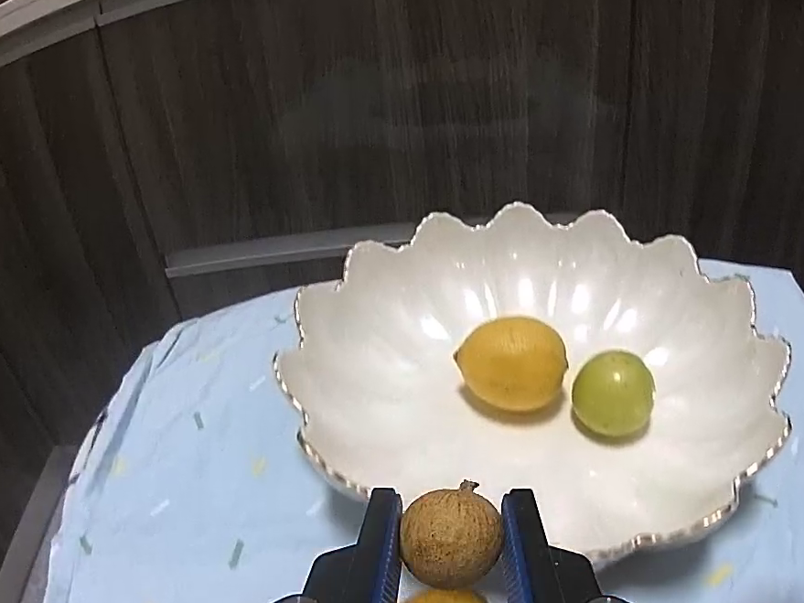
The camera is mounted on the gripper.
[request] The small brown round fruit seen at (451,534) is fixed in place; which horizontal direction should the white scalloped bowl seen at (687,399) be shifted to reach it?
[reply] left
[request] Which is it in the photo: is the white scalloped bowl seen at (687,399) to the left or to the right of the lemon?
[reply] right
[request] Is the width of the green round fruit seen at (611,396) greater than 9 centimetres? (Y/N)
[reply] N
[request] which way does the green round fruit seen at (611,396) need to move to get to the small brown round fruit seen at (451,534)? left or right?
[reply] left
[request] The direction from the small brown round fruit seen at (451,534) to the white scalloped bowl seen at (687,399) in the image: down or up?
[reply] up
